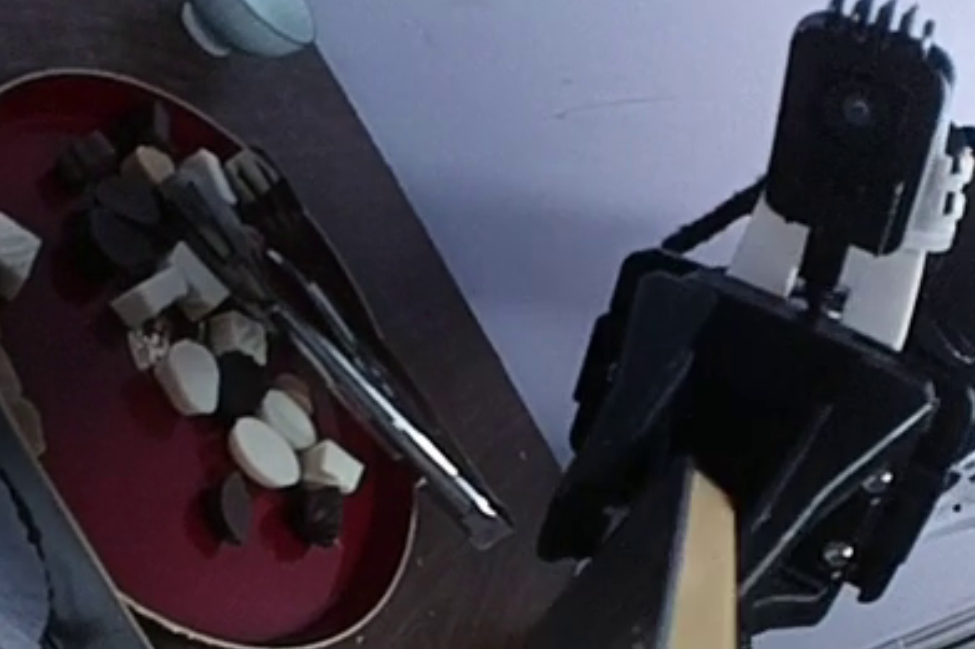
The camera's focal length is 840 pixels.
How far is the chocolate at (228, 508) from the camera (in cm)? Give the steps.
Real size ≈ 3.0 cm
Edges: (228, 473), (228, 543)
Apparent size = 543 − 473 = 70 px
Depth = focal length × real size ÷ apparent size = 840 × 3.0 ÷ 70 = 36.0 cm
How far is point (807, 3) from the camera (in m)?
0.634
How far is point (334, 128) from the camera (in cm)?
66.6
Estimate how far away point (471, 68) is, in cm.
74.8
